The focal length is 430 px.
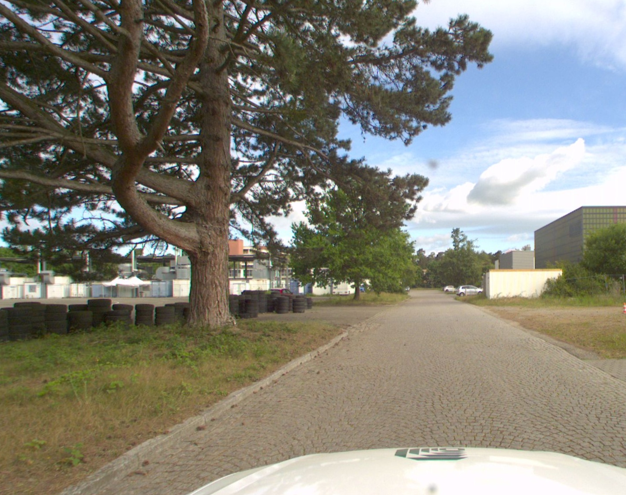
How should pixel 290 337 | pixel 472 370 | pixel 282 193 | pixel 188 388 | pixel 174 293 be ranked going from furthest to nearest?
pixel 174 293, pixel 282 193, pixel 290 337, pixel 472 370, pixel 188 388

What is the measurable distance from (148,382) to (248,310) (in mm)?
16514

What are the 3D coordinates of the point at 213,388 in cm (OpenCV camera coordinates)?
(-133, 197, 648)

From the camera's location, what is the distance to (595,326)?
42.5ft

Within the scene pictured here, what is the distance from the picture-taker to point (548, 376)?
6.11 meters

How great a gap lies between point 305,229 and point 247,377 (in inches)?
1262

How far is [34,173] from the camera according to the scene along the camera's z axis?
1164cm

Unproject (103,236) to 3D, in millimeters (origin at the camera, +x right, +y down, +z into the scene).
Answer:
(-5487, -223, 13822)

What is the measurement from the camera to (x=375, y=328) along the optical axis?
15487 millimetres

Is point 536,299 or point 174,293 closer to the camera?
point 536,299

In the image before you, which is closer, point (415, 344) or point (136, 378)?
point (136, 378)

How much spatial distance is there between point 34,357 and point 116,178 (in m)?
3.43

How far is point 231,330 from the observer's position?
37.6 feet

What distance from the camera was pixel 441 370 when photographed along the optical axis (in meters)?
7.07

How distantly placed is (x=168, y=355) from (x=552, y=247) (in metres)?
59.5

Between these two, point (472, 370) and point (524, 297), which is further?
point (524, 297)

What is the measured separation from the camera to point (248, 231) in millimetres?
19656

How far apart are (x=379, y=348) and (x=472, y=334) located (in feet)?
11.9

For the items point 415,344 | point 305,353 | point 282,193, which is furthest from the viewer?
point 282,193

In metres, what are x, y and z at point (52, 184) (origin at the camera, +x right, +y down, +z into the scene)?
(-4.95, -1.17, 10.35)

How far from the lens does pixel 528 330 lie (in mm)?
12748

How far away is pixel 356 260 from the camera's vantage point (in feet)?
123

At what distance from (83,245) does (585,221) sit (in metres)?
47.5
